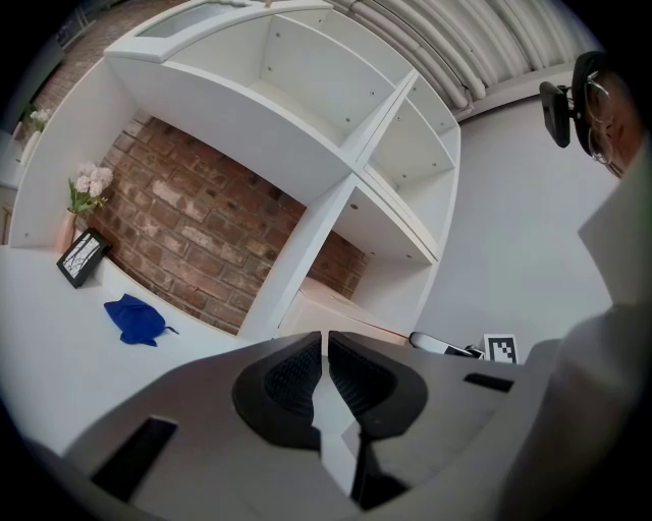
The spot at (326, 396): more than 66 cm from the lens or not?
No
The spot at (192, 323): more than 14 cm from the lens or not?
Yes
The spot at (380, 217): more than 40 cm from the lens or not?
No
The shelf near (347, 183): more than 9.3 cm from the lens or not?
Yes
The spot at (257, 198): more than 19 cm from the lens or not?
Yes
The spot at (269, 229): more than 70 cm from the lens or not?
No
